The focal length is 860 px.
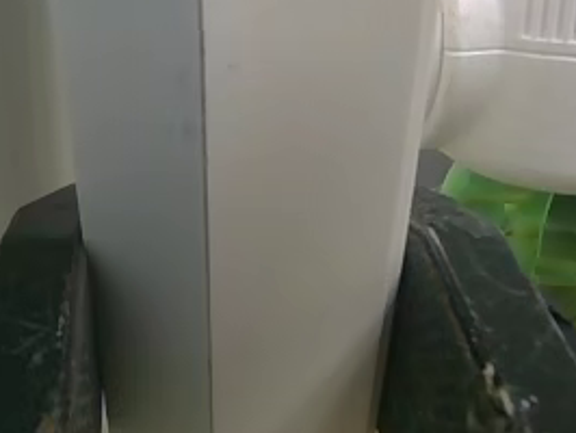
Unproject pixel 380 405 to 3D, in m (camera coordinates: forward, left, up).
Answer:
(0.090, -0.009, -0.019)

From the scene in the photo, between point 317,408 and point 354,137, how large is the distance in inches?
1.12

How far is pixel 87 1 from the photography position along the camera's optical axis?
6.3cm

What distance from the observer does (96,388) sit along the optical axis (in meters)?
0.080

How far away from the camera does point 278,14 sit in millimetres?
63

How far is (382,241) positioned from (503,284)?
10 millimetres

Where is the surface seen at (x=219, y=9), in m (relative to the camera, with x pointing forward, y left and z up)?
(0.062, 0.005, 0.015)

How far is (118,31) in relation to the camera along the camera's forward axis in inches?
2.50

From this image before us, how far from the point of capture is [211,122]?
66mm

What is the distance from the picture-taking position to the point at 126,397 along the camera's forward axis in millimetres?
84

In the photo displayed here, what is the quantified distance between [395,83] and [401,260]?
1.7 cm

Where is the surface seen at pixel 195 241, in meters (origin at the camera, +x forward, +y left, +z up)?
(0.071, 0.008, -0.002)

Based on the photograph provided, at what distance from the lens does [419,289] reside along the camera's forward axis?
0.252ft

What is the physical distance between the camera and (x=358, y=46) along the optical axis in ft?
0.218

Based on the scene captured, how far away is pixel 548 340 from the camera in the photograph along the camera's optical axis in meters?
0.069
